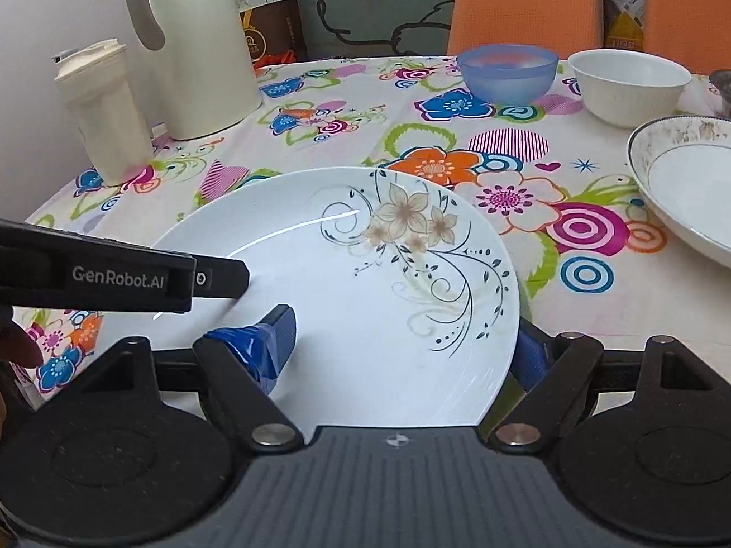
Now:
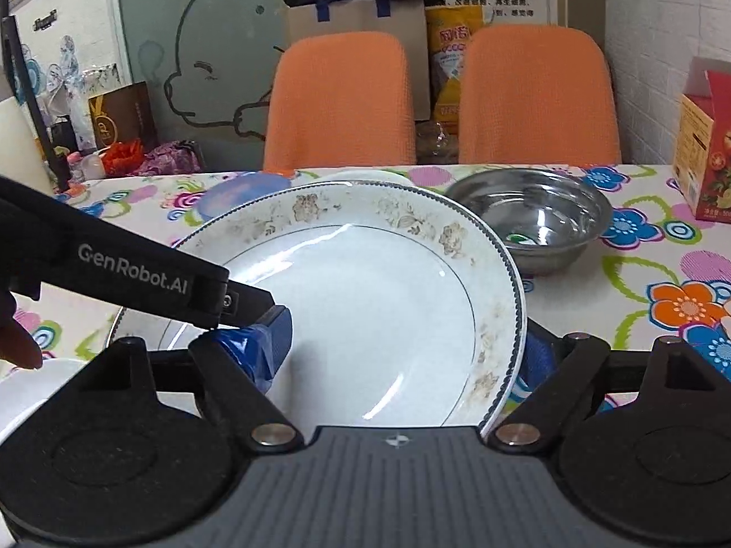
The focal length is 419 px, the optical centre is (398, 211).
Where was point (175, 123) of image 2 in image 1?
[327, 40]
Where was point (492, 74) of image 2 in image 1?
[674, 8]
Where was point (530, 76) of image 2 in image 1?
[708, 15]
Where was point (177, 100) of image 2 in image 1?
[330, 18]
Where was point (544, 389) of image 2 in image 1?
on the gripper
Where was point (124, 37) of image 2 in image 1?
out of view
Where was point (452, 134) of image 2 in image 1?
hidden
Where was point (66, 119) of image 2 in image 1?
hidden
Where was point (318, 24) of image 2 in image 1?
out of view
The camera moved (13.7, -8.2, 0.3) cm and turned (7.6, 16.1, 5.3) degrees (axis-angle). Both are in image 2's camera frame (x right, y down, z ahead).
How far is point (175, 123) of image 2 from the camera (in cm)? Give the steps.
Match in image 1: (327, 40)
Lens distortion: too large to triangulate
Depth ≈ 159.3 cm
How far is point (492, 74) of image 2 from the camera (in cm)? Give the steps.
Match in image 1: (674, 8)
Lens distortion: too large to triangulate
Depth ≈ 87.7 cm
